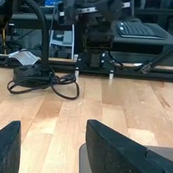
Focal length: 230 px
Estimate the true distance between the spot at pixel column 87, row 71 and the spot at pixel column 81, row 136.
roughly 35.9 cm
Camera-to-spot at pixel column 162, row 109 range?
Roughly 58.6 cm from the viewpoint.
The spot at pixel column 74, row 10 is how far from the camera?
Estimated at 56.8 cm.
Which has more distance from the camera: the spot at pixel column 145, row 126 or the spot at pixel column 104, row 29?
The spot at pixel column 104, row 29, it's more distant.
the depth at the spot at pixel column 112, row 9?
Its depth is about 54.0 cm.
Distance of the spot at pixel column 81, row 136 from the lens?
43.9 cm.
